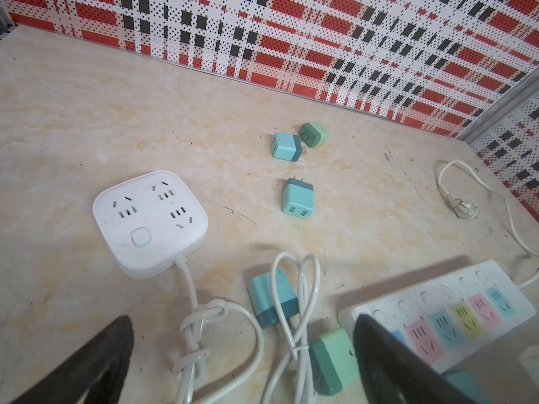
**Please indicate whether the gripper jaws are to the right or left of the teal cube-shaped charger plug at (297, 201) in the image.**
left

**To put the white socket block at (151, 219) at the power strip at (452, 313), which way in the frame must it move? Answer with up or down.**
down

**Would a person carrying the power strip over to the teal cube-shaped charger plug have to move it toward the right or the left side of the photo?**
left

**Seen in this image, does the gripper lie right or left of the white socket block at (151, 219)?**
right

**On the screen, which way vertically is the teal cube-shaped charger plug from the power strip? Up or down?**
up

